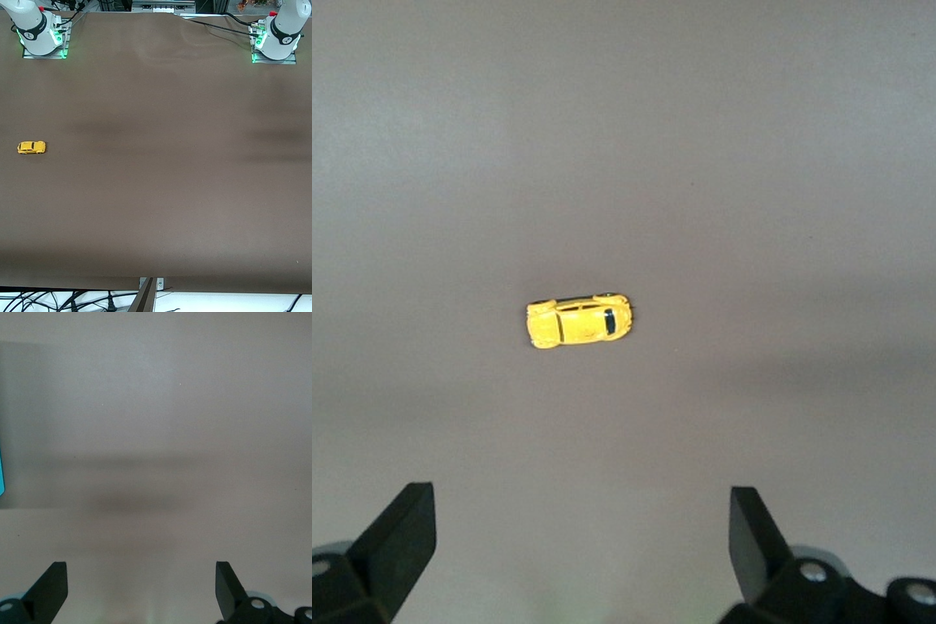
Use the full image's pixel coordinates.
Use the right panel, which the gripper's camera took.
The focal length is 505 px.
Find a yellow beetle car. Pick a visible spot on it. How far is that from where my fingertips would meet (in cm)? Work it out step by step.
Where the fingertips would meet: pixel (586, 497), depth ≈ 16.4 cm
Yellow beetle car: pixel (577, 322), depth ≈ 49.5 cm
Ahead = object depth - fingertip depth = 49.5 - 16.4 = 33.1 cm
Right of the fingertips ≈ -3.0 cm
Down from the fingertips ≈ -5.2 cm
Distance = √(ahead² + right² + down²) = √(33.1² + (-3.0)² + (-5.2)²) = 33.6 cm
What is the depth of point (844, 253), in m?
0.500
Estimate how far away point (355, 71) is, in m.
0.476
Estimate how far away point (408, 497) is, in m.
0.139
